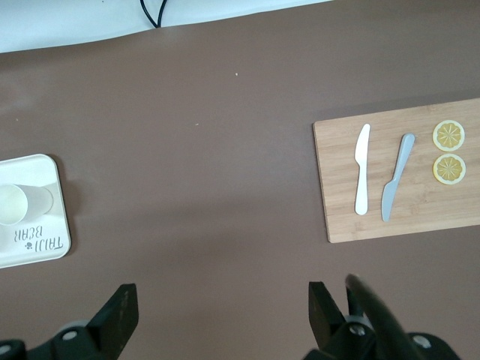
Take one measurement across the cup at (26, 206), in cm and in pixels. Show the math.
True size ≈ 6.4 cm
Edge pixels: (26, 186), (26, 220)
Size in the image = 220 − 186 = 34 px
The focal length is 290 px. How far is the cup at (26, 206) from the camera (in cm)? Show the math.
Depth = focal length × true size / size in the image = 290 × 6.4 / 34 = 54.6 cm
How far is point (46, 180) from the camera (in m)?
0.60
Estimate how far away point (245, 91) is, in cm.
57.8
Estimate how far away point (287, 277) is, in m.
0.58
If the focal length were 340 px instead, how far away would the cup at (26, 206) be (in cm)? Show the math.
Depth = focal length × true size / size in the image = 340 × 6.4 / 34 = 64.0 cm
